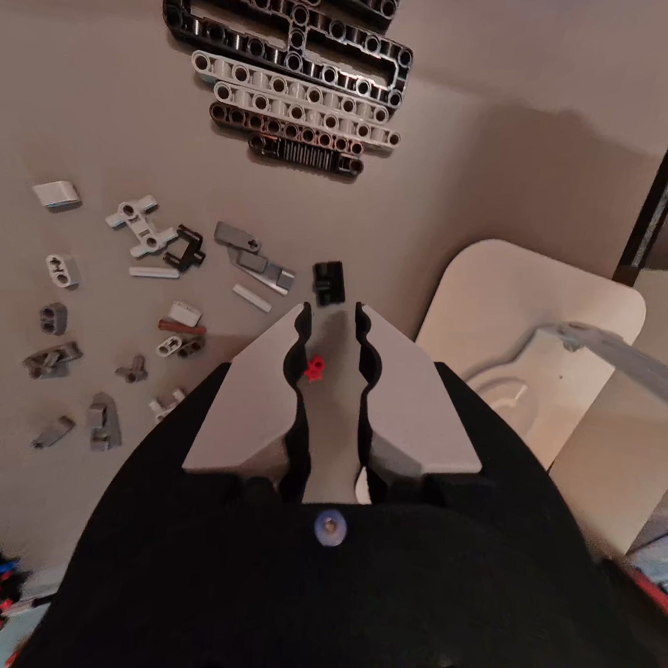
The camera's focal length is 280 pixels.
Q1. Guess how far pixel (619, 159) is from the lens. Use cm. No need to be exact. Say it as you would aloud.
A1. seventeen centimetres

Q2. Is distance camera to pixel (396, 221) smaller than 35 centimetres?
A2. yes

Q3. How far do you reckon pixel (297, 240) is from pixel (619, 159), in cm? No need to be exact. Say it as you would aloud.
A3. twenty centimetres

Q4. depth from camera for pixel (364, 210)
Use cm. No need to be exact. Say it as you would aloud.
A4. sixteen centimetres

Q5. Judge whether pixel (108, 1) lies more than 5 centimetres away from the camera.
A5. yes

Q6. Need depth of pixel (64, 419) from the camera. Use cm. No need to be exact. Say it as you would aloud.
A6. seventeen centimetres

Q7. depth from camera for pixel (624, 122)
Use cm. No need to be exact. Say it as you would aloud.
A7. sixteen centimetres

